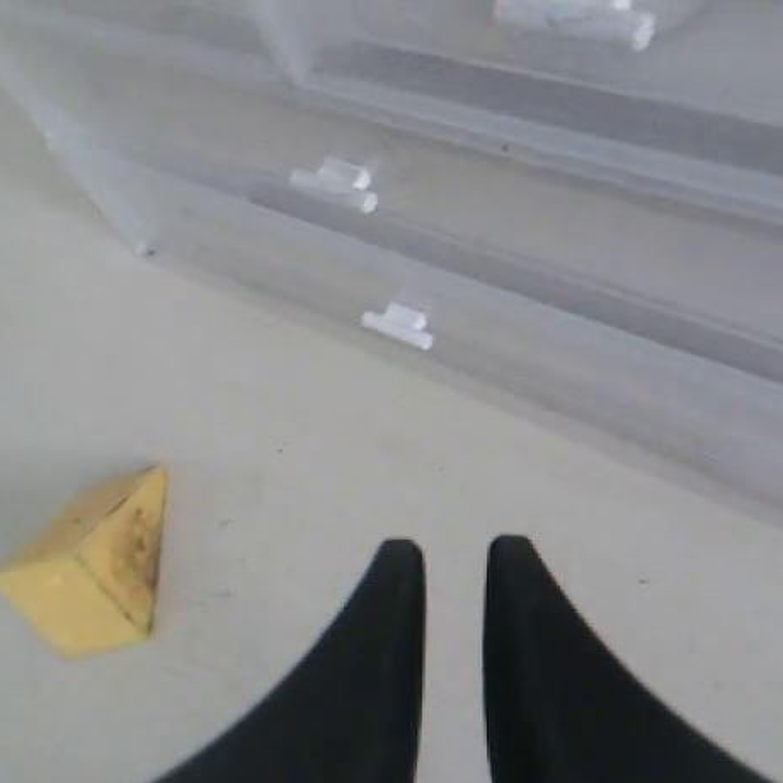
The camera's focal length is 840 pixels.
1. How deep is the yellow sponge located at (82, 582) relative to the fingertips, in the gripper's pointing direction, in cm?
13.7
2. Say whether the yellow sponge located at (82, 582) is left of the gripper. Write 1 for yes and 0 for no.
1
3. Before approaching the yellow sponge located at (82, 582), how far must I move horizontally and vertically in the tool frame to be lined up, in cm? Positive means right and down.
-12.1, 9.1
